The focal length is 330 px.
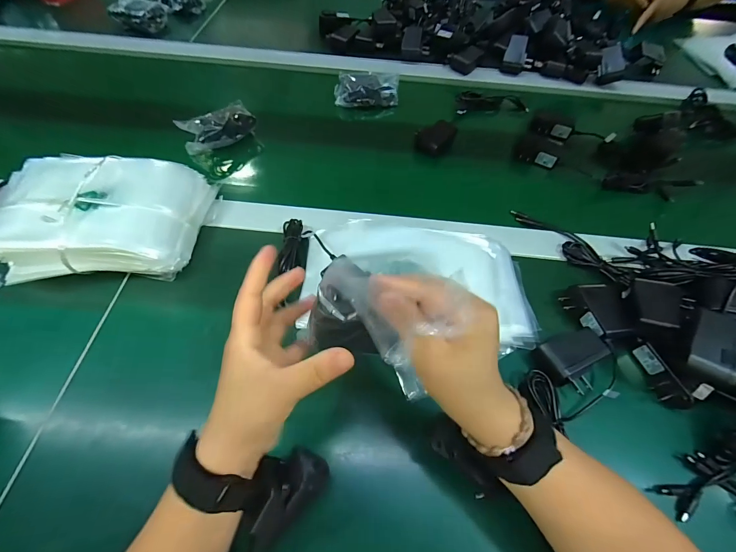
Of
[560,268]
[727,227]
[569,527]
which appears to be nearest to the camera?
[569,527]

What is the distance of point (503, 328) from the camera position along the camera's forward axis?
1.230 ft

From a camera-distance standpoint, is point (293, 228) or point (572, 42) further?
point (572, 42)

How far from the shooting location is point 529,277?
0.45 meters

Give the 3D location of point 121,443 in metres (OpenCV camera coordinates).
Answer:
(-0.283, 0.192, 0.382)

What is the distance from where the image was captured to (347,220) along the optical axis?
0.48 m

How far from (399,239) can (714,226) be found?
0.92m

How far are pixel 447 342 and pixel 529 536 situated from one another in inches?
8.28

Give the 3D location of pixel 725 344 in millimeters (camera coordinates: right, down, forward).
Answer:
(342, 65, 320)

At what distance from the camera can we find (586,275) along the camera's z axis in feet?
1.45

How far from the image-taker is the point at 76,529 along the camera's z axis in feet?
1.10

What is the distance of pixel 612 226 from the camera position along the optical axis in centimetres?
57.4

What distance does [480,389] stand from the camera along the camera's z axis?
0.21 metres

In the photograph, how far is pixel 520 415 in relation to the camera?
22.7cm

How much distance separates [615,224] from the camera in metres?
0.57

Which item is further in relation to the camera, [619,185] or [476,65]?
[476,65]

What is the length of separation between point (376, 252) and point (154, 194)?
0.30 meters

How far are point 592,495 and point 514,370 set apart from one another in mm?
147

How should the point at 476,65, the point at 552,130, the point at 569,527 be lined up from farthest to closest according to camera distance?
the point at 476,65
the point at 552,130
the point at 569,527

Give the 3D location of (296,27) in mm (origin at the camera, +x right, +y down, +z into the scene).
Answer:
(-249, -859, 1154)

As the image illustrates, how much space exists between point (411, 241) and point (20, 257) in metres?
0.48

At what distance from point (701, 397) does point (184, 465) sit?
463mm

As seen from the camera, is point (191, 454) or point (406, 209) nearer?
point (191, 454)
